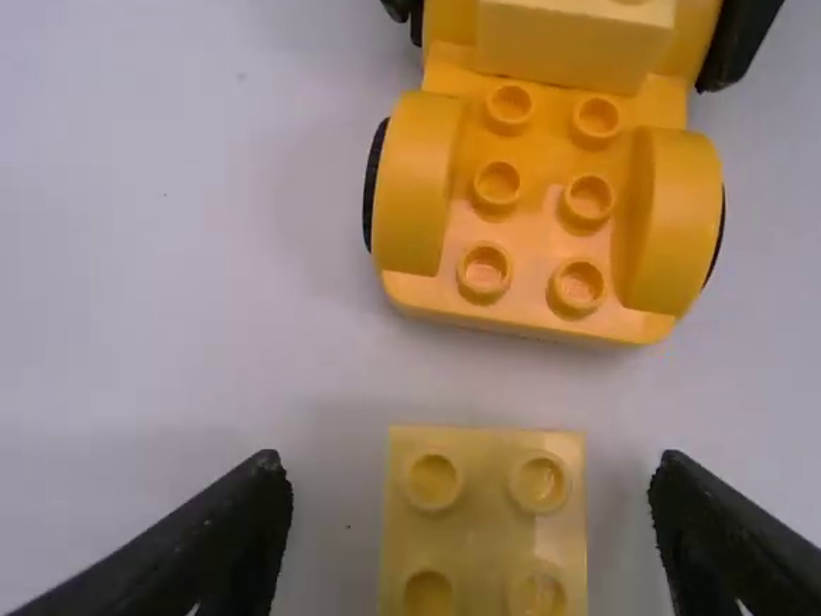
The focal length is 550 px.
If you crop this photo from the top edge downward, is the yellow block at [485, 537] the last of the two to be cut away, compared with the yellow plastic-brick car at [544, 195]?
[A] no [B] yes

[B] yes

If the goal is to get the yellow plastic-brick car at [544, 195] nearer the photo's vertical midline, should I tap its right or left side?
[A] right [B] left

[A] right

Reading the image line by line, starting at the top like a page of text, which of the yellow block at [485, 537] or the yellow plastic-brick car at [544, 195] comes later?
[A] the yellow block [B] the yellow plastic-brick car

[A] the yellow block

